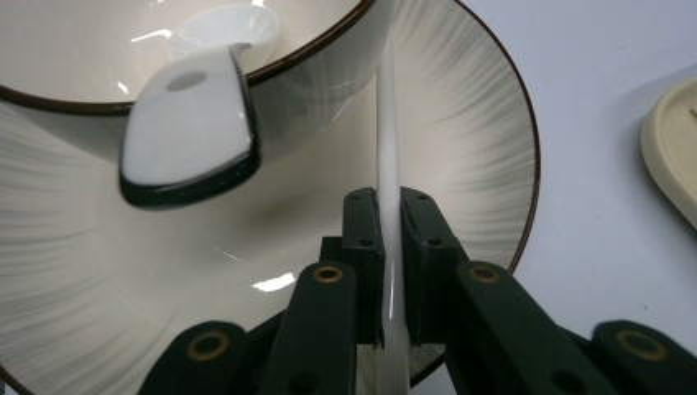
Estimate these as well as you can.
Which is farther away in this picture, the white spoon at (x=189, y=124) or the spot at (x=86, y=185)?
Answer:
spot at (x=86, y=185)
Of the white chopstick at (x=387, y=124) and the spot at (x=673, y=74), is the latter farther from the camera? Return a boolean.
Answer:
True
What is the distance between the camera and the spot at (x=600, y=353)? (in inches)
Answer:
2.2
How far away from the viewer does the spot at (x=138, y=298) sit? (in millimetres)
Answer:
114
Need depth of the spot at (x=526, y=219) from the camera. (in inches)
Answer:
3.9
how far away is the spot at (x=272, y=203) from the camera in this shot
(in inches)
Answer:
5.1
